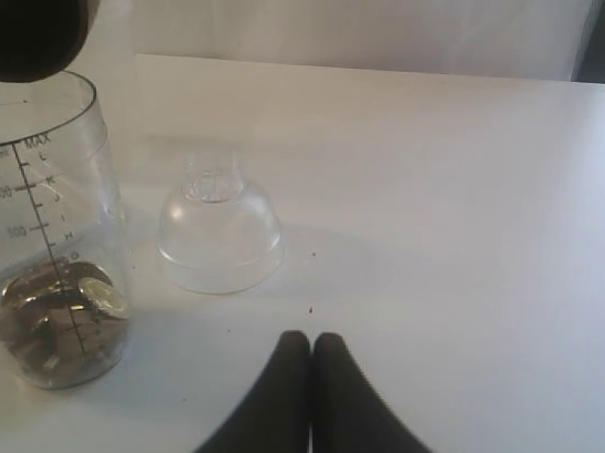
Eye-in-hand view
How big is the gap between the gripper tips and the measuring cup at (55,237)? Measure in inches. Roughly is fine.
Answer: 7
